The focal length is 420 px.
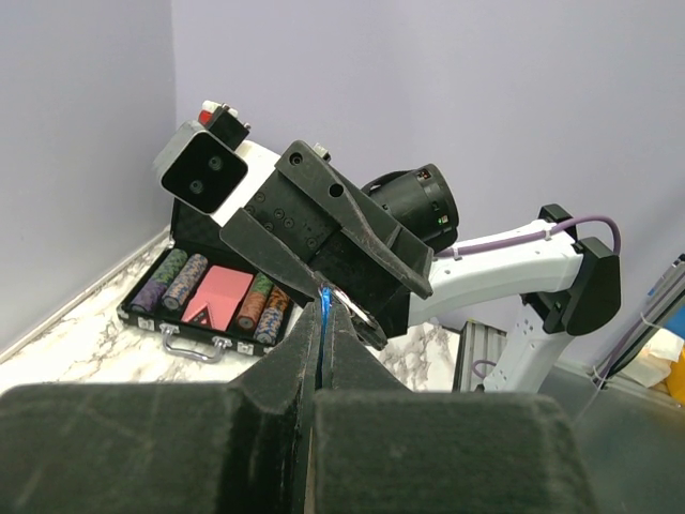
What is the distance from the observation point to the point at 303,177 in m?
0.23

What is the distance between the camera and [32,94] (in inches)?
22.84

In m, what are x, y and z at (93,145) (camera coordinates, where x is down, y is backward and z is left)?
(-0.201, -0.712, 0.432)

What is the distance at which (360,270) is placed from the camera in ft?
0.82

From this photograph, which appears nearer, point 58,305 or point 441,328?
point 58,305

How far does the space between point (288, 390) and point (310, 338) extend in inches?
1.29

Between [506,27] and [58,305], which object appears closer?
[506,27]

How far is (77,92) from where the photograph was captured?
647 millimetres

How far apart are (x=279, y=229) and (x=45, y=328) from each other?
0.69 meters

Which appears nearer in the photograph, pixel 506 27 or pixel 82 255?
pixel 506 27

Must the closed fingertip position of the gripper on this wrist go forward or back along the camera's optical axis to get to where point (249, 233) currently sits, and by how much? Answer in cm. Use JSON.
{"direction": "forward", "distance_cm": 8.5}

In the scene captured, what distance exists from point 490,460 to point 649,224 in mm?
879

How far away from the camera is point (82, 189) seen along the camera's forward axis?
2.373 feet

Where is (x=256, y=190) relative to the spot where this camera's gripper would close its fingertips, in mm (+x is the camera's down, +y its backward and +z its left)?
(-65, -118, 50)

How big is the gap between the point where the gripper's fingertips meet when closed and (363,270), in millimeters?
103

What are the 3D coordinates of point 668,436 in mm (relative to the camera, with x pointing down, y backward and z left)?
(346, -824, -641)

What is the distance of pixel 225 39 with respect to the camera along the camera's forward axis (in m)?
0.78

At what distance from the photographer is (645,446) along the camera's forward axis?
2.604 ft

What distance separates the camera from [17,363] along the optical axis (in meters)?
0.66

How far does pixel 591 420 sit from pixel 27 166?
1072mm

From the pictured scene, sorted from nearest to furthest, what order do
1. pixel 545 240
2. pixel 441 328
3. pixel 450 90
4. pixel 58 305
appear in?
1. pixel 545 240
2. pixel 450 90
3. pixel 58 305
4. pixel 441 328

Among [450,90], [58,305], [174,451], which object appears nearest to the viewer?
[174,451]

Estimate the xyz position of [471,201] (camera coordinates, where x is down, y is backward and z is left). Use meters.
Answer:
(-0.116, -0.805, -0.242)

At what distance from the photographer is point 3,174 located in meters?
0.58

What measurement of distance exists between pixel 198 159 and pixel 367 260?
0.385 feet

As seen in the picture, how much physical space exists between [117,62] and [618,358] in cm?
109.7

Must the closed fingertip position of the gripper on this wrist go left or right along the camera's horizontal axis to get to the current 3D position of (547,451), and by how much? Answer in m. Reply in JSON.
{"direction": "right", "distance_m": 0.021}
